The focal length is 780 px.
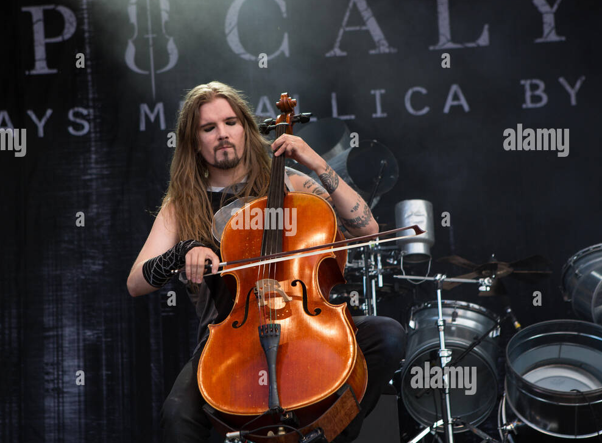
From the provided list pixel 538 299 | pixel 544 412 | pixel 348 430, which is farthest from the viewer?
pixel 538 299

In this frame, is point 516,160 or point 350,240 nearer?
point 350,240

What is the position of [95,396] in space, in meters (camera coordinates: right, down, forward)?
(-1.03, 0.88, 3.84)

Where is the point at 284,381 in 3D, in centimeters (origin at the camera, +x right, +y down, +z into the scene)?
(-4, 38, 182)

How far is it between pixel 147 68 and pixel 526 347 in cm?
237

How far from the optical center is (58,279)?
392 centimetres

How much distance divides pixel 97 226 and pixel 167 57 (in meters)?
0.96

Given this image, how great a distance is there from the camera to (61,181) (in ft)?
13.2

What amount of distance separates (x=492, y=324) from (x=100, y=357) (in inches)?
77.2

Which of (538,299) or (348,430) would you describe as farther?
(538,299)

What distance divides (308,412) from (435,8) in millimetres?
2882

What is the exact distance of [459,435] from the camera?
408 cm

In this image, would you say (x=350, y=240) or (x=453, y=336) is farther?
(x=453, y=336)

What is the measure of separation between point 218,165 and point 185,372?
0.73 meters

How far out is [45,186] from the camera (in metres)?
4.00

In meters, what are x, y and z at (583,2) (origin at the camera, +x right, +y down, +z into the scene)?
(1.43, -1.11, 4.07)

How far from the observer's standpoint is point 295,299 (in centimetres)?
199

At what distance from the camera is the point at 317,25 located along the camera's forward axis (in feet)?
13.5

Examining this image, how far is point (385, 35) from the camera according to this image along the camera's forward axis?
162 inches

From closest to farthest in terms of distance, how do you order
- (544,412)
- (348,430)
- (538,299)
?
(348,430) → (544,412) → (538,299)

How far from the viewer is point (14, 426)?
3.77m

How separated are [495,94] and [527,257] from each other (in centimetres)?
87

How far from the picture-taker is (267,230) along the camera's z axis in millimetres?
2174
